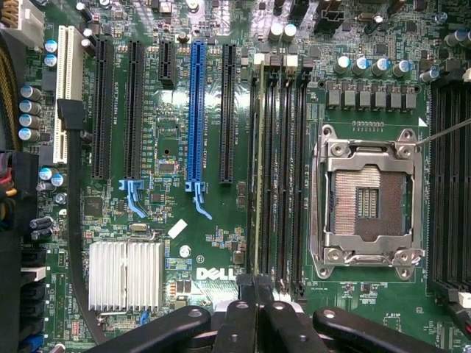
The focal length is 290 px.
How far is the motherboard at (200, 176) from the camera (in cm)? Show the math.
Actual size ≈ 25.9 cm
Endpoints: (38, 176), (430, 176)
Size in pixels = 430 - 38 = 392 px
Depth = focal length · actual size / size in pixels = 290 · 25.9 / 392 = 19.2 cm
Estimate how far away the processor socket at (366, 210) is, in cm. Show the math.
Actual size ≈ 8.3 cm
Endpoints: (366, 266), (368, 141)
Size in pixels = √((368 - 366)² + (266 - 141)²) = 125 px
Depth = focal length · actual size / size in pixels = 290 · 8.3 / 125 = 19.3 cm
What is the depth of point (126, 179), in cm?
18.1
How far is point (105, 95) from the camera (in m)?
0.188
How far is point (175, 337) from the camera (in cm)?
8.0
